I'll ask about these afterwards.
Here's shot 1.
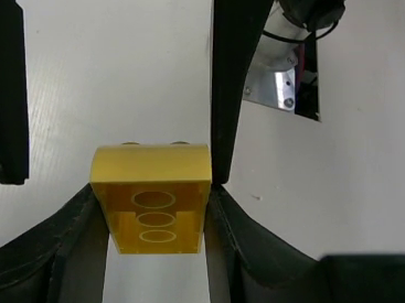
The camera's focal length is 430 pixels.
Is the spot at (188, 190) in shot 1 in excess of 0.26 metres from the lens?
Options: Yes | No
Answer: No
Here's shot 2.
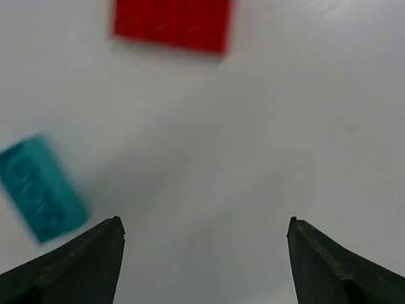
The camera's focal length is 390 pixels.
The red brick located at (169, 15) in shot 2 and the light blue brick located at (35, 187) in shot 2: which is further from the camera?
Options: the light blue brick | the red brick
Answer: the light blue brick
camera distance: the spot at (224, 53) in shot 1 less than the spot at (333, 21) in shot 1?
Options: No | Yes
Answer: Yes
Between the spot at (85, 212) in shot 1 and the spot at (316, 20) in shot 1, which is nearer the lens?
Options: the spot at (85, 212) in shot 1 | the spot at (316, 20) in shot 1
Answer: the spot at (85, 212) in shot 1
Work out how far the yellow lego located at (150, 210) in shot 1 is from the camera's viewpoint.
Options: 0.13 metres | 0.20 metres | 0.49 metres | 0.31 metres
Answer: 0.13 metres
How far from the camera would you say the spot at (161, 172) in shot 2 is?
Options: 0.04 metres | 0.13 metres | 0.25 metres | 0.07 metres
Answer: 0.25 metres
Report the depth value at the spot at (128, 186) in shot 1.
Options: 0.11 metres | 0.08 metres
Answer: 0.11 metres
